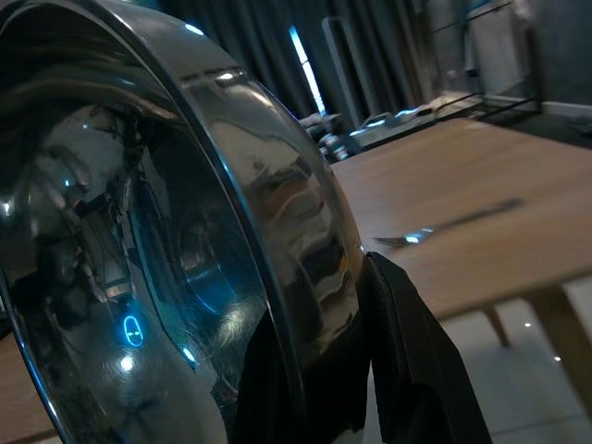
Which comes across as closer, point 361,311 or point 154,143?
point 361,311

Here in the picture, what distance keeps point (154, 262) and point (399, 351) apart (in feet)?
0.405

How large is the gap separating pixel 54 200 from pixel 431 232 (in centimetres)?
32.5

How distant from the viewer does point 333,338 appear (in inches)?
2.79

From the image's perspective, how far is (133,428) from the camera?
0.526ft

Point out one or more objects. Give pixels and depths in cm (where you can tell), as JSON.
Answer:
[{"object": "bowl", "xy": [140, 232], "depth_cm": 15.7}, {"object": "fork", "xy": [444, 227]}]

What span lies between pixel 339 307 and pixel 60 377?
0.527 feet

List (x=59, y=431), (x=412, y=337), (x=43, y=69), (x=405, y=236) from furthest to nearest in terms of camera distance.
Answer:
(x=405, y=236) → (x=59, y=431) → (x=43, y=69) → (x=412, y=337)

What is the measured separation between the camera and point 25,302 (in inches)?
6.85

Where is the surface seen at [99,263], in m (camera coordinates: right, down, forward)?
(-0.089, 0.020, 0.170)

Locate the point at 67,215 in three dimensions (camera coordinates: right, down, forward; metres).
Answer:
(-0.105, -0.001, 0.172)

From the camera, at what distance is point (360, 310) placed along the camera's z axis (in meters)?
0.079

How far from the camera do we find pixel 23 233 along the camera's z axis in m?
0.173

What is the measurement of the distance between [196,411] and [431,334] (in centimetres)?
12.5

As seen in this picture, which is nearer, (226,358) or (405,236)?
(226,358)

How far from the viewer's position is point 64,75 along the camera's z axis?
12.5 centimetres

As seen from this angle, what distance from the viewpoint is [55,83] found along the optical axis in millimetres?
131

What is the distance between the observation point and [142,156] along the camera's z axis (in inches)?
5.52
